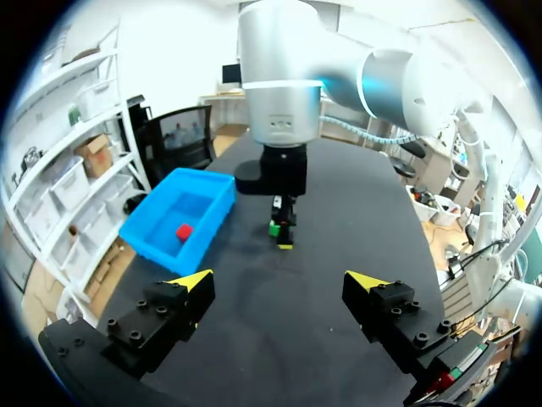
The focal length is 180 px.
Please identify which of the spot at pixel column 236, row 131 and the spot at pixel column 329, row 218 is nearest the camera.
Answer: the spot at pixel column 329, row 218
Guess how far the spot at pixel column 412, row 261 is from the lens.
Answer: ~31.6 cm
Is the spot at pixel column 269, row 203 further away from the camera than the spot at pixel column 296, row 155?
Answer: yes
How far is the spot at pixel column 416, row 235 from where the picture was taken?
Answer: ~38.0 cm
How far from the camera would you say the spot at pixel column 182, row 180 is?
Answer: ~40.5 cm
Roughly how far is the spot at pixel column 236, row 131 from the spot at pixel column 329, row 218 in the actual scene?
Answer: ~295.3 cm
